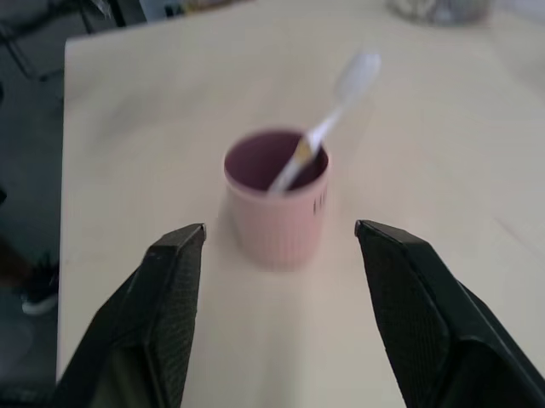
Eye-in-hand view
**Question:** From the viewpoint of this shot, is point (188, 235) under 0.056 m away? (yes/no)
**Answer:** no

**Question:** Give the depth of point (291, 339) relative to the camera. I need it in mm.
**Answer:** That's 247 mm.

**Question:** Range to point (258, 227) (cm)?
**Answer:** The camera is 23.9 cm from point (258, 227).

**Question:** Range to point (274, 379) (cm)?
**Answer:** Estimated at 23.0 cm.

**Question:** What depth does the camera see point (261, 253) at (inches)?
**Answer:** 10.7 in.

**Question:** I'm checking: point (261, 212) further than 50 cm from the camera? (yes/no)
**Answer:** no

